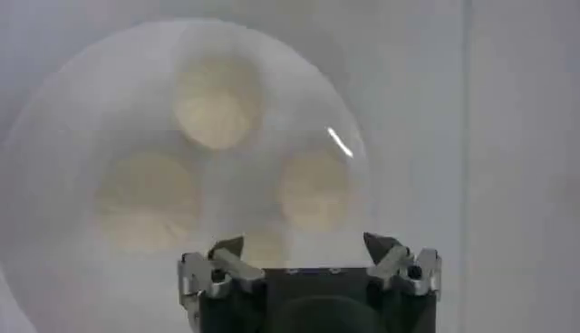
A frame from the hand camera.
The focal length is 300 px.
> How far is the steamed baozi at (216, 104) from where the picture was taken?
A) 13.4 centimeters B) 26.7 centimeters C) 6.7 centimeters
B)
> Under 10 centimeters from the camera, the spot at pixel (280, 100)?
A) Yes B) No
B)
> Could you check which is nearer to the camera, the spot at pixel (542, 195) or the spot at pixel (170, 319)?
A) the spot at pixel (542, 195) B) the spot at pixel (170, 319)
B)
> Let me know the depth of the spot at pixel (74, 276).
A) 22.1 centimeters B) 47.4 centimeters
A)
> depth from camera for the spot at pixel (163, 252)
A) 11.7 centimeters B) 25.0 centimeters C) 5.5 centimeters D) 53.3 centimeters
B)
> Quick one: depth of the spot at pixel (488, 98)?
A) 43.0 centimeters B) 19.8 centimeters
A)
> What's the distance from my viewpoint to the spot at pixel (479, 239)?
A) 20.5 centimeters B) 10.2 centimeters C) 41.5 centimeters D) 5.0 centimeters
C)
